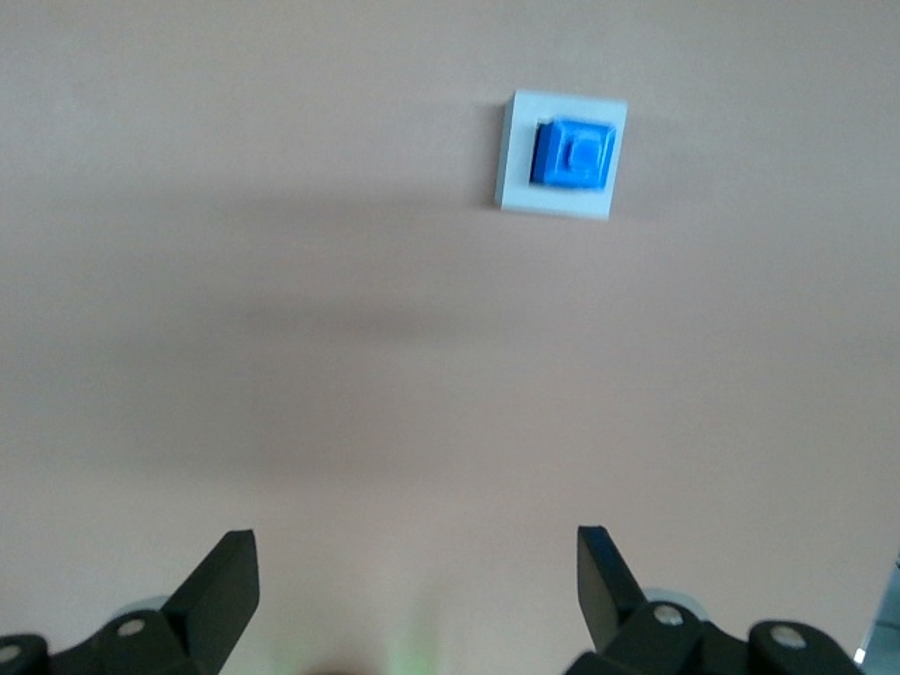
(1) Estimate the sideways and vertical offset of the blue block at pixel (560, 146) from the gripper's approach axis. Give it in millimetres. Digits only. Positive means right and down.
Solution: 82, -158
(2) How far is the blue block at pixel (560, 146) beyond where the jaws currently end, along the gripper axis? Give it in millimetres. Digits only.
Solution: 248
